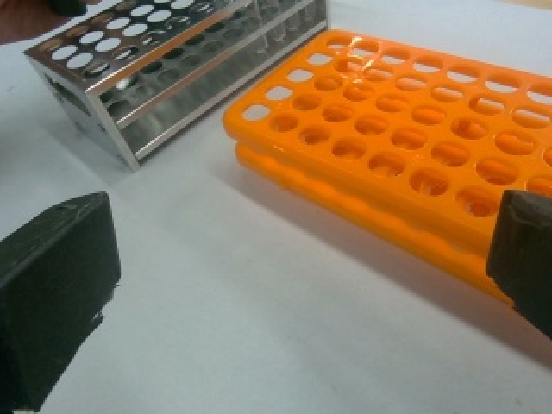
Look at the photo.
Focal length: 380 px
Q: I want to know how far the surface at (494, 156) is from the camera.
A: 0.179 meters
Q: How far off is the surface at (176, 26) from whoever took this picture?
A: 0.268 meters
Q: The surface at (456, 314) or the surface at (352, 100): which one is nearer the camera?
A: The surface at (456, 314)
